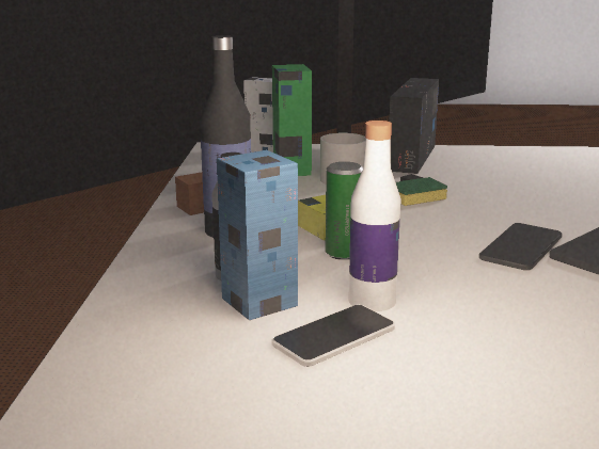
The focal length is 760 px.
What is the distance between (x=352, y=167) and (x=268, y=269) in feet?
0.74

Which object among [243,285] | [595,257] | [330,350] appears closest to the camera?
[330,350]

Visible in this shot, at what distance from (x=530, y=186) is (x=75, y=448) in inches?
39.17

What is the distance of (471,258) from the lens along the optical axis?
109.1 centimetres

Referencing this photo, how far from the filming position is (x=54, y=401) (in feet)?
2.48

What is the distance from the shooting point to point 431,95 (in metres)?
1.54

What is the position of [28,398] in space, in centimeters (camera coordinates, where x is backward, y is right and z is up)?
(-76.1, -27.4, -17.6)

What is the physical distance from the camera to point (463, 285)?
1008 millimetres

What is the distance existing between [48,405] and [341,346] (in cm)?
31.3

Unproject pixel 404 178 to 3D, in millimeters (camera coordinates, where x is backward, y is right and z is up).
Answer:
(-1398, 193, 85)

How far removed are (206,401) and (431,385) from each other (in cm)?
23.2

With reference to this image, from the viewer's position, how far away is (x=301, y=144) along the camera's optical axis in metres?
1.44

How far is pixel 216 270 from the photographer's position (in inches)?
40.40

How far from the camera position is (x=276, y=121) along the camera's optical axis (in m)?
1.46

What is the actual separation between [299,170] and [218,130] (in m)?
0.38

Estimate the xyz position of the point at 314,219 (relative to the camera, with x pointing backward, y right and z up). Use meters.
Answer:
(-1.165, 0.023, 0.008)

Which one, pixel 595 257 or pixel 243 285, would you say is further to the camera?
pixel 595 257

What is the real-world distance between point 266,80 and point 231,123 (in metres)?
0.48

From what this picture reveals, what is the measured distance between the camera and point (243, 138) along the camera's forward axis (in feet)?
3.67

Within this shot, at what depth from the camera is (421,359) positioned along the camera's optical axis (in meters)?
0.83

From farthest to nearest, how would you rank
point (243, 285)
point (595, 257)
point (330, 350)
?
point (595, 257)
point (243, 285)
point (330, 350)

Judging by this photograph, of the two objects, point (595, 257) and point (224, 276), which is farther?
point (595, 257)
